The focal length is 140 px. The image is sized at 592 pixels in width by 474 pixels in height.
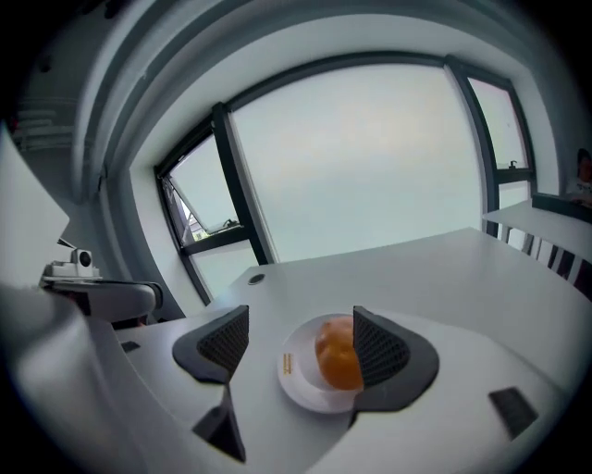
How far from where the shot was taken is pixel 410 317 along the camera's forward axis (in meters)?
0.164

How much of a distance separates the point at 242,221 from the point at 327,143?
2.244ft

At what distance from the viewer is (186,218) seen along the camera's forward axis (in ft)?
4.038

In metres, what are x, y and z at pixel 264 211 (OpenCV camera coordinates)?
(-0.218, -0.162, 0.889)

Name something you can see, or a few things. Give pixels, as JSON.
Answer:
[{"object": "food", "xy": [339, 356]}, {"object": "plate", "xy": [294, 376]}]

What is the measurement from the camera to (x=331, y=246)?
85.1cm

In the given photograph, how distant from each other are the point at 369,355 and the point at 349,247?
0.811 meters

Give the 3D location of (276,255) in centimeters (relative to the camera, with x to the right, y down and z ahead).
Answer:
(-14.8, 13.0, 95.3)

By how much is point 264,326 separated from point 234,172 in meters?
0.821

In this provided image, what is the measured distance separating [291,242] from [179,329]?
734 millimetres

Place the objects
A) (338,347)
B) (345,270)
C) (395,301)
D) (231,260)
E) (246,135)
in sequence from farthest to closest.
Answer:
(231,260)
(246,135)
(345,270)
(395,301)
(338,347)

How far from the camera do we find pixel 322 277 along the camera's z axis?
1.185ft

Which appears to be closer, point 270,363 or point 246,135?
point 270,363

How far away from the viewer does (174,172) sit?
100.2 centimetres

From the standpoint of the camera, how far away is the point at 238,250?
3.259 feet

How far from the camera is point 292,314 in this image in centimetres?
25.9

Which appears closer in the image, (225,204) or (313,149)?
(313,149)

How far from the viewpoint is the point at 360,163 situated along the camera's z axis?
67.1 centimetres
